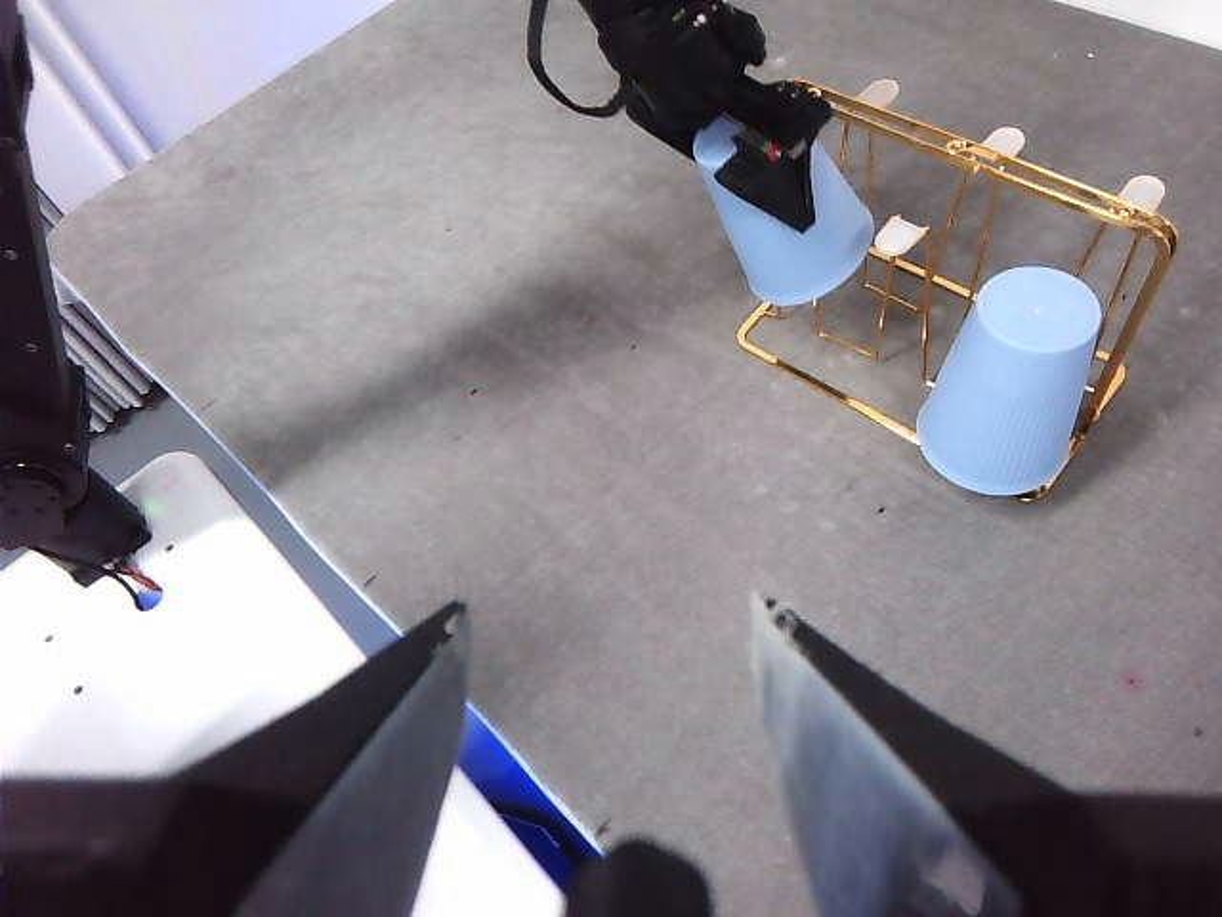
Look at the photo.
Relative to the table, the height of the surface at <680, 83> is 0.224 metres.
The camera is 0.487 metres above the table.
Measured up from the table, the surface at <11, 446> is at 0.143 metres.
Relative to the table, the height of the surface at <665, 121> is 0.201 metres.
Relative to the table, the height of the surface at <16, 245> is 0.246 metres.
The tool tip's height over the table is 0.368 metres.
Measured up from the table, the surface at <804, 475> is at 0.000 metres.
